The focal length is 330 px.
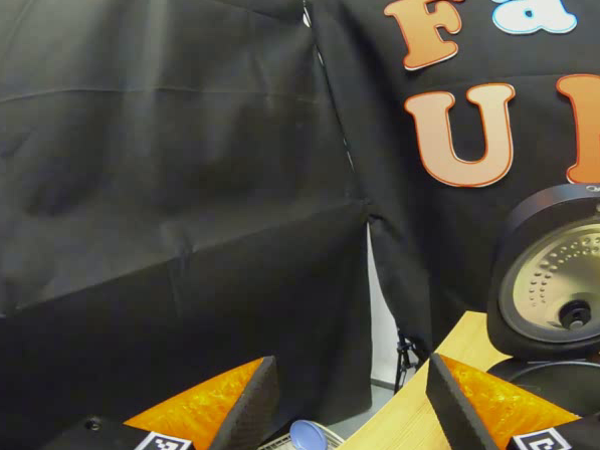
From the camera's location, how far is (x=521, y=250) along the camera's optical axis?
25.9cm

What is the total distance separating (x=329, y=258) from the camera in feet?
3.137

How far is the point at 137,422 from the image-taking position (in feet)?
0.261

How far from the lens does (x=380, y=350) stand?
1.258 m

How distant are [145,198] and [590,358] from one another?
77.2 cm

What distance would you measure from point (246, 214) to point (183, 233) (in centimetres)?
17.6

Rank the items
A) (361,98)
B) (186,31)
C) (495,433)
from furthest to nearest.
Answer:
(361,98)
(186,31)
(495,433)

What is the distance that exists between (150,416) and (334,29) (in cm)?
131.3

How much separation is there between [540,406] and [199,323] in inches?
24.89

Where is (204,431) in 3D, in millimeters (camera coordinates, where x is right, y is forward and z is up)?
(-34, 80, -74)

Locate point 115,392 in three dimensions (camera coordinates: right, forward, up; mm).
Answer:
(-365, 456, -349)

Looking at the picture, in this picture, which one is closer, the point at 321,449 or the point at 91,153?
the point at 91,153

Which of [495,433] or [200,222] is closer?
[495,433]

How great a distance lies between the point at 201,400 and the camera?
10.2cm

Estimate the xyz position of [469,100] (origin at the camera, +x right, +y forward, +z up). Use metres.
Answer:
(0.453, 0.730, 0.394)

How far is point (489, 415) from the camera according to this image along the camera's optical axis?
77 millimetres

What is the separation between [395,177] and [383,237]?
249mm

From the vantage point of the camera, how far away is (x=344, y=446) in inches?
16.61

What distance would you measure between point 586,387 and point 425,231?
2.678 ft

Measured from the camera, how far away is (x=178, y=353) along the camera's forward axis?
0.568 meters

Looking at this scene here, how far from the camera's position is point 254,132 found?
0.788 metres

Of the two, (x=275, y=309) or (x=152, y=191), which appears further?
(x=275, y=309)

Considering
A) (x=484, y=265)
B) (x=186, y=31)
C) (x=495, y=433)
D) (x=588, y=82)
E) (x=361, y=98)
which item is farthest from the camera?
(x=361, y=98)
